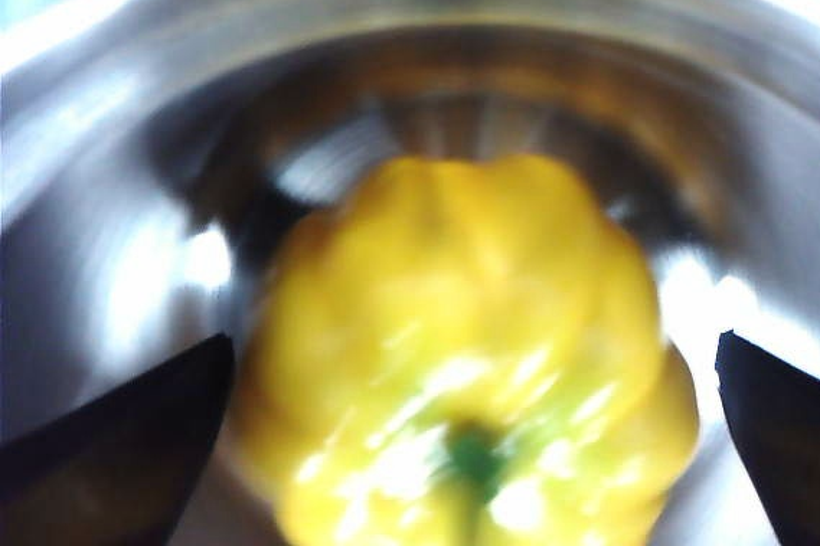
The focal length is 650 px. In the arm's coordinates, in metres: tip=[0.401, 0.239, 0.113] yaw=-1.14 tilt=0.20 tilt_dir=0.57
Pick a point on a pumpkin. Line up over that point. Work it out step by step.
Pumpkin: pixel (469, 395)
Spot straight below the gripper: (478, 354)
Error right in the picture ≈ -0.001 m
Error up in the picture ≈ 0.006 m, ignoring height (the point only appears below the landing spot because of the viewpoint)
Picture right, in the arm's axes = (cos(yaw), sin(yaw)) = (cos(-1.14), sin(-1.14)) = (0.418, -0.909)
Picture up, in the arm's axes = (-sin(yaw), cos(yaw)) = (0.909, 0.418)
Move = error right × picture right + error up × picture up = -0.001 × (0.418, -0.909) + 0.006 × (0.909, 0.418) = (0.005, 0.003) m
Target = tip + move = (0.401, 0.239) + (0.005, 0.003) = (0.406, 0.242) m
Length of the move = √(0.005² + 0.003²) = 0.006 m
Lined up before moving (within 0.02 m)? 0.006 < 0.02, so yes
